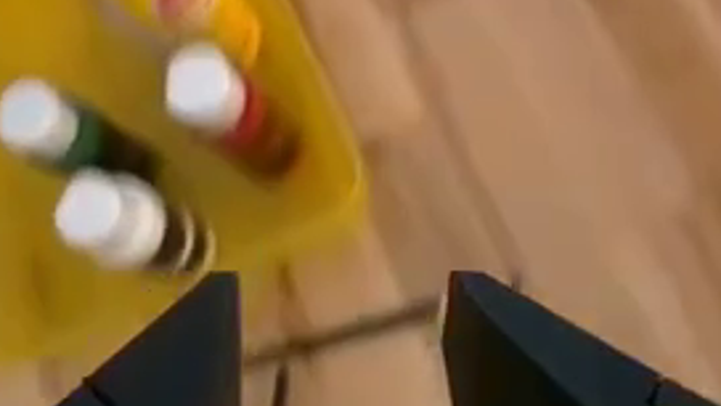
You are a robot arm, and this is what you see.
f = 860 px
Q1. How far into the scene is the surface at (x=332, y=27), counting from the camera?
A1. 42.0 centimetres

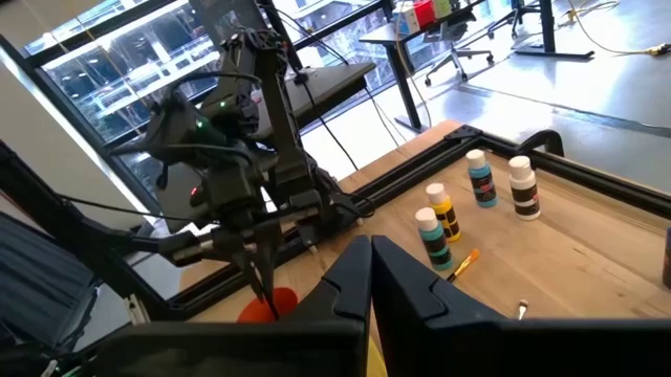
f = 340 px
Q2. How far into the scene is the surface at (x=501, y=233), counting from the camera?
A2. 51.2 centimetres

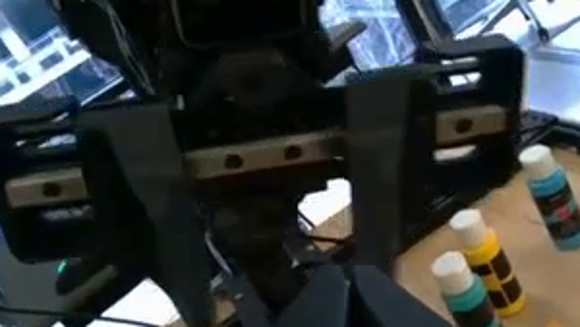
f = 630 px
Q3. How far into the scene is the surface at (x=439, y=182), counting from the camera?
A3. 23.6 centimetres

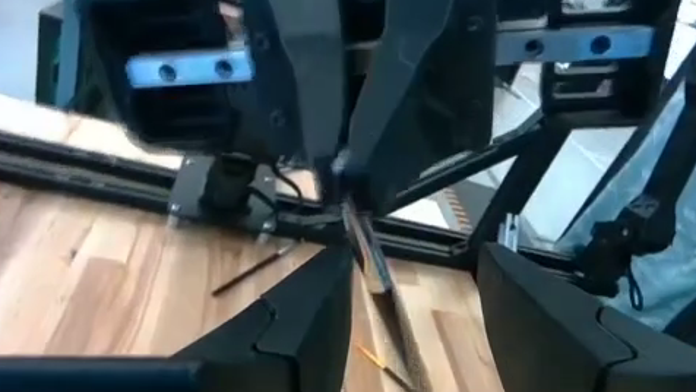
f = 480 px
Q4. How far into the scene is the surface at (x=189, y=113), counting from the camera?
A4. 18.3 centimetres

